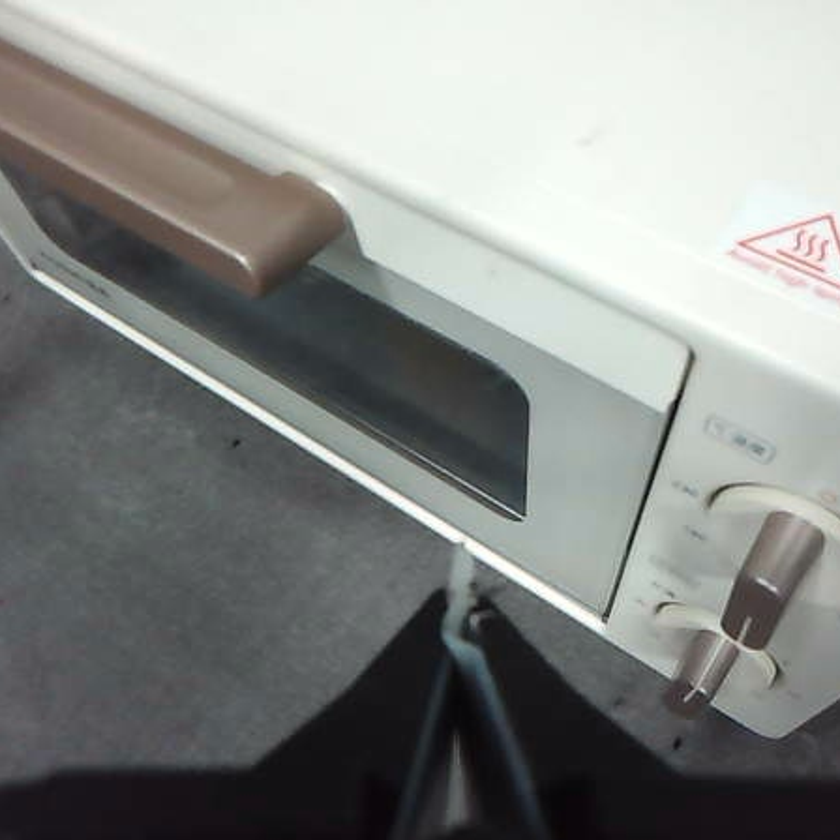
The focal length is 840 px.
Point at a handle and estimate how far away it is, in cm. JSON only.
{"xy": [244, 224], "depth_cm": 17.2}
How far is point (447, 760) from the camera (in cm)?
11.3
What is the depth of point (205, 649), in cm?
32.0
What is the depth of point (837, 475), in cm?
14.9
